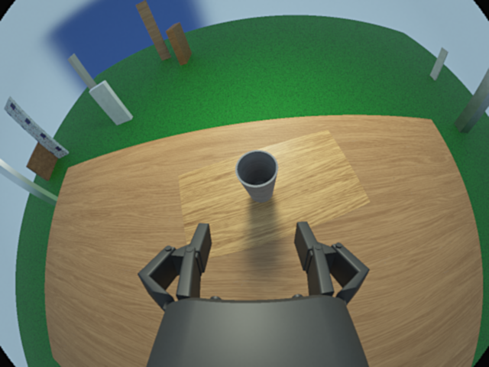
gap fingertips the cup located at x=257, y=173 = 21.6 centimetres
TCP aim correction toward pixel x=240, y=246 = Left by 1.7 centimetres, then down by 13.5 centimetres
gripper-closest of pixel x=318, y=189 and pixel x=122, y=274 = Pixel x=318, y=189
